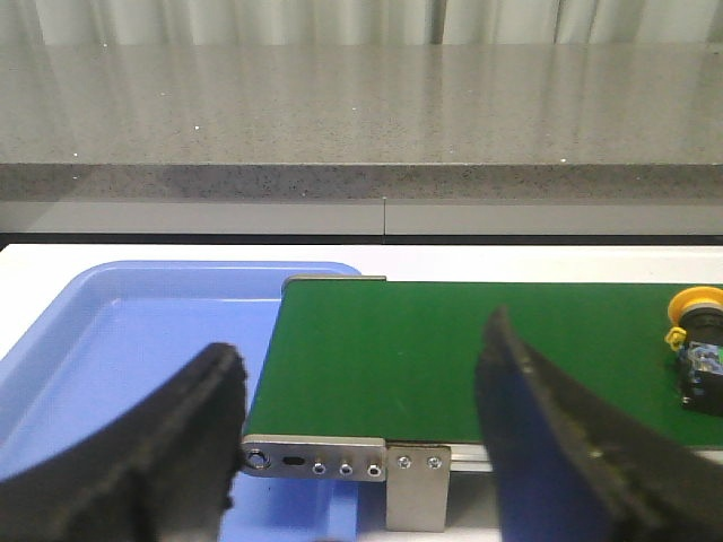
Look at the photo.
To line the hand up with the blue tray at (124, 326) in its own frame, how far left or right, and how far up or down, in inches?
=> left 8 inches and down 6 inches
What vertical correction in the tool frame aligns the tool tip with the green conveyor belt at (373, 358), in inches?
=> down 4 inches
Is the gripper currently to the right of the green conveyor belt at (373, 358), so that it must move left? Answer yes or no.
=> no
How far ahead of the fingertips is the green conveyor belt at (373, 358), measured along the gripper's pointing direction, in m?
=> 0.20 meters
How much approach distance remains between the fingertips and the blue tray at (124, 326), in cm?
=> 33 centimeters
